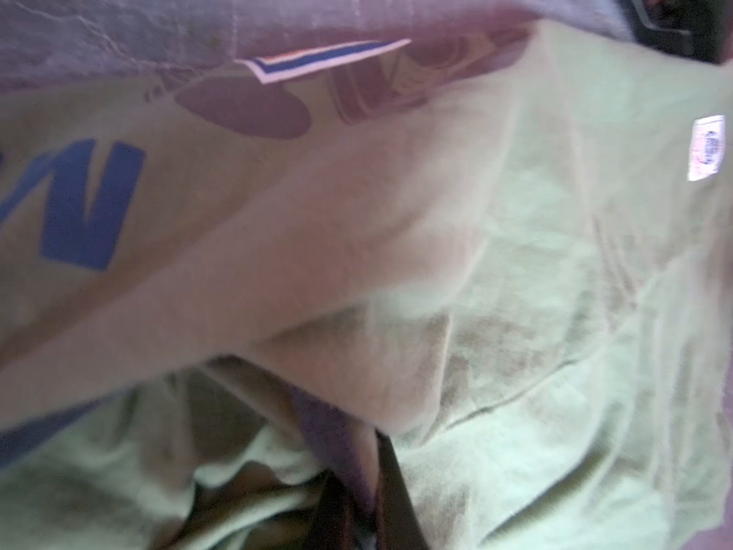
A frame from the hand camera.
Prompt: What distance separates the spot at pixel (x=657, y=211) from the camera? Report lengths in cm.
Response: around 17.9 centimetres

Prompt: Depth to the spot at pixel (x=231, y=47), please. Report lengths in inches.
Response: around 4.0 inches

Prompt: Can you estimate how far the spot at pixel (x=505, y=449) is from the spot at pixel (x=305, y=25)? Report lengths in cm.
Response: around 16.6 centimetres

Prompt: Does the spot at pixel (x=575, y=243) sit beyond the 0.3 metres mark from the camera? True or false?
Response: false

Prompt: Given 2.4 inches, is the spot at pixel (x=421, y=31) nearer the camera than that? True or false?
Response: false

